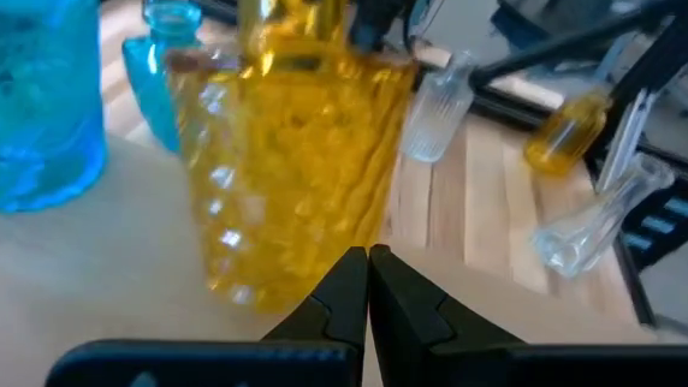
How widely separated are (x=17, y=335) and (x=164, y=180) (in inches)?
3.01

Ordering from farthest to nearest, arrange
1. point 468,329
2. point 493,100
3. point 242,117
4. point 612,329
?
1. point 493,100
2. point 612,329
3. point 242,117
4. point 468,329

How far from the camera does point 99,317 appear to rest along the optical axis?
127mm

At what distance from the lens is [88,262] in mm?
138

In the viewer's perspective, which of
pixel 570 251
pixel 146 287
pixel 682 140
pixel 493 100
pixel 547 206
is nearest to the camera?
pixel 146 287

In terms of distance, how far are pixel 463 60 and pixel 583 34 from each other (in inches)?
6.86

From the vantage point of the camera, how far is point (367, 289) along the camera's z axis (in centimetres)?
7.9

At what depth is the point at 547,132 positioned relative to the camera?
0.52 m

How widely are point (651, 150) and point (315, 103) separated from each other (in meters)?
0.69

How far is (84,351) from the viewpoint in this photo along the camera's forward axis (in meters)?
0.03

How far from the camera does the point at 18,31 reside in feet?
0.34

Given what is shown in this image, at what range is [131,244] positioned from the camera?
147 millimetres

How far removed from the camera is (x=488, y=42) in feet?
8.40

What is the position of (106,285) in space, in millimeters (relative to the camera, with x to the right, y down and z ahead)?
(-84, 32, 134)

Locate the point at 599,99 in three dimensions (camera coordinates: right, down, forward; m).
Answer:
(0.309, -0.114, 0.474)

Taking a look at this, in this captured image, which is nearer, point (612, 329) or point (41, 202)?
point (41, 202)

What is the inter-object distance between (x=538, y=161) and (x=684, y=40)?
0.667 ft

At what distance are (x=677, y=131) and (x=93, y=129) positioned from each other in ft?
12.41

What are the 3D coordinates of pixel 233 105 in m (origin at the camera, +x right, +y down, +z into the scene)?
(-0.026, -0.021, 0.093)

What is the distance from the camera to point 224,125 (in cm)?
9.6

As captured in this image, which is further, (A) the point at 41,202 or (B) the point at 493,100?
(B) the point at 493,100

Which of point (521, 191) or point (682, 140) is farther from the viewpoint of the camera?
point (682, 140)

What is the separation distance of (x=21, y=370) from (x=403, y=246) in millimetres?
145
